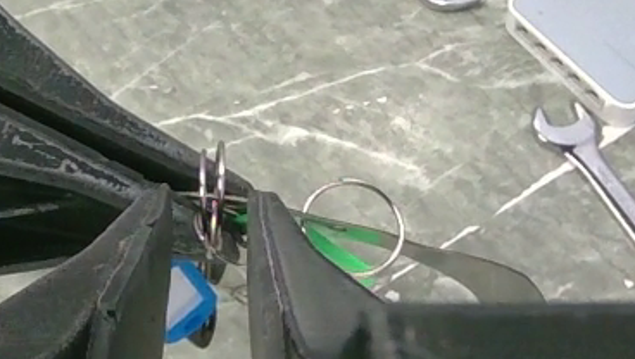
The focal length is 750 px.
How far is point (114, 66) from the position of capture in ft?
1.72

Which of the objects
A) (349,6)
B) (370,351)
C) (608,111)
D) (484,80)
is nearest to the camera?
(370,351)

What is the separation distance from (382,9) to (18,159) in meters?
0.40

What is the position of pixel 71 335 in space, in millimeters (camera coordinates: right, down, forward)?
(-25, 16, 75)

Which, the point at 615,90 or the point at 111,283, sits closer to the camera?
the point at 111,283

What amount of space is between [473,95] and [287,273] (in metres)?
0.40

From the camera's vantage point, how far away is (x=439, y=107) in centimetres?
47.6

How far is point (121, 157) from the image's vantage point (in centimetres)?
15.8

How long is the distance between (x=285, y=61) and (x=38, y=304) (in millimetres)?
430

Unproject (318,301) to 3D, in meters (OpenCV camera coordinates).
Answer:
(0.000, 0.014, 0.089)

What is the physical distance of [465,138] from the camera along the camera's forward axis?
46.4cm

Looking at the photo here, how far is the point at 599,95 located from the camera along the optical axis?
1.468ft

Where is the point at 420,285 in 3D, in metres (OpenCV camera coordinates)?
(0.055, 0.057, 0.428)

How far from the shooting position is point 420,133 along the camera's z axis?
1.540ft

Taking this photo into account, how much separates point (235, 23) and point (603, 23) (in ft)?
0.79

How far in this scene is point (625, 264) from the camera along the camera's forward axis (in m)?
0.42

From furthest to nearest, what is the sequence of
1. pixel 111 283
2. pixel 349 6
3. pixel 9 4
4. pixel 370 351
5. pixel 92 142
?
pixel 9 4 → pixel 349 6 → pixel 92 142 → pixel 111 283 → pixel 370 351

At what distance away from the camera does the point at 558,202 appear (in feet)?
1.44

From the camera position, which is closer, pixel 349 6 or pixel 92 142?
pixel 92 142

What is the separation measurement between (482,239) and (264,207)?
1.054 feet

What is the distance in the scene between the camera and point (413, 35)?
0.50 metres

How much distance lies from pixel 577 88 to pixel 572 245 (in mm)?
98
